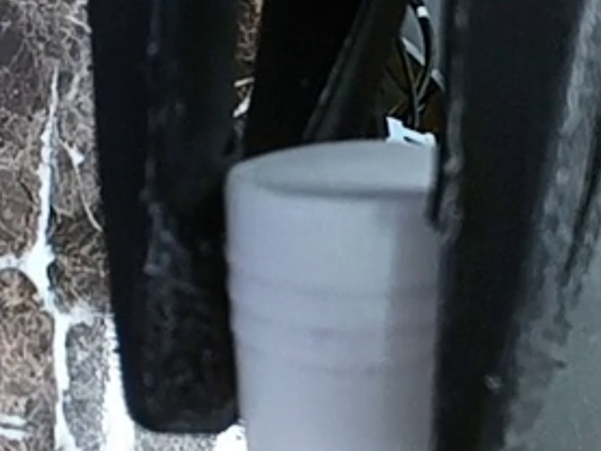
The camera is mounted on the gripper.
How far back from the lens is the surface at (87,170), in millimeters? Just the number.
321
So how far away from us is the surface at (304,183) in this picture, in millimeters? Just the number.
55
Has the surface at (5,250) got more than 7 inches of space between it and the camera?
yes
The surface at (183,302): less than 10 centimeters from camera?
yes
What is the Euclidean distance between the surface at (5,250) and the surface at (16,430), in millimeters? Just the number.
72
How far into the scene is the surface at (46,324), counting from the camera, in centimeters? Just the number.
27.7
